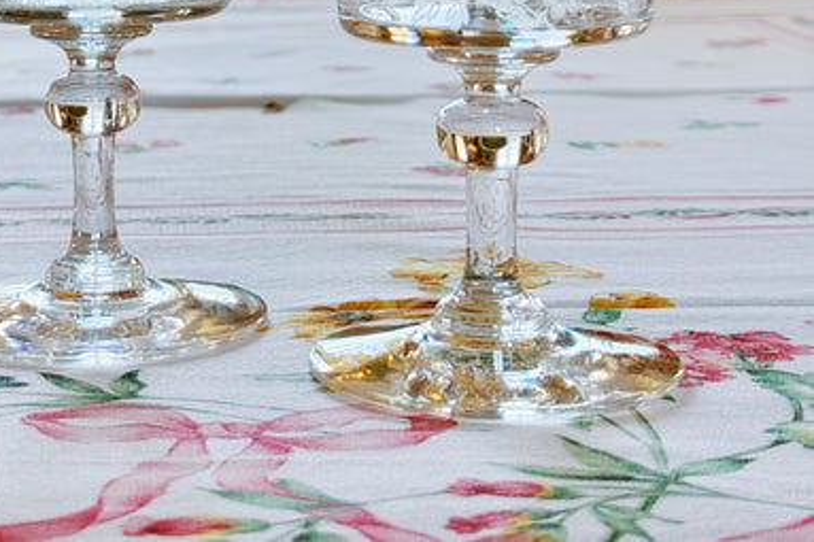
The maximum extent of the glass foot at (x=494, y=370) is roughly 7.1 centimeters.
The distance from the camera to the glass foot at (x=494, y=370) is 53.0 centimeters.
